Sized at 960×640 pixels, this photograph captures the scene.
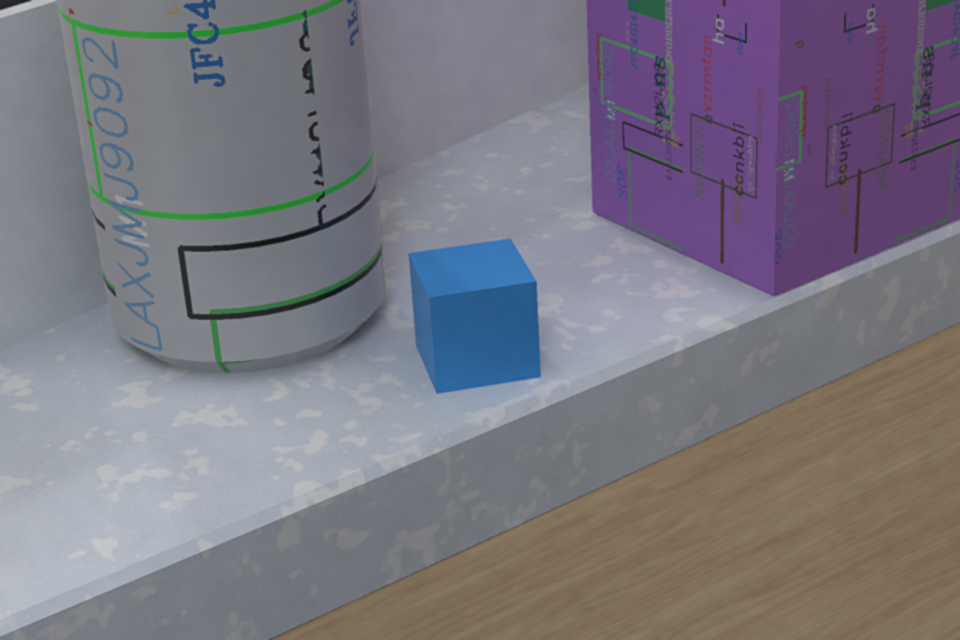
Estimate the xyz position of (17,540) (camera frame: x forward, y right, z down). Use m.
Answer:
(0.335, -0.088, 0.042)

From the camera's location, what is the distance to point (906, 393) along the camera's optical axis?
2084mm

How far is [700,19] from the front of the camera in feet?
1.307

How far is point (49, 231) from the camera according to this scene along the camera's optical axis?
1.335 feet

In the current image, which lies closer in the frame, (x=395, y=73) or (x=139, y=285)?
(x=139, y=285)

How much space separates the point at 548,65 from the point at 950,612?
130.8cm

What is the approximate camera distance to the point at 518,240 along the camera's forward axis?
0.444 metres

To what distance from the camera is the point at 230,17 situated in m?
0.348

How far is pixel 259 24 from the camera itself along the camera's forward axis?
351mm

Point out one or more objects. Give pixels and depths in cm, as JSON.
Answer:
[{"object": "block", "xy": [475, 315], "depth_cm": 37.0}]

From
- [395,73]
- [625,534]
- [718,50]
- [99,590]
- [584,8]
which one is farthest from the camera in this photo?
[625,534]

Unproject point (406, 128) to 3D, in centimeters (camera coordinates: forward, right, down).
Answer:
(48.8, -2.0, -5.3)

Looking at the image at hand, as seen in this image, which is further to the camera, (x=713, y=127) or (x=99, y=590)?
(x=713, y=127)

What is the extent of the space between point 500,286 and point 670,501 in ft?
5.132

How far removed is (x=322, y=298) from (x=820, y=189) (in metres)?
0.117

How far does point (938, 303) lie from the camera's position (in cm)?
44.4

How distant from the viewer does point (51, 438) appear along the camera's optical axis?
369mm

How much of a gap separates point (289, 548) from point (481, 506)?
0.047 m
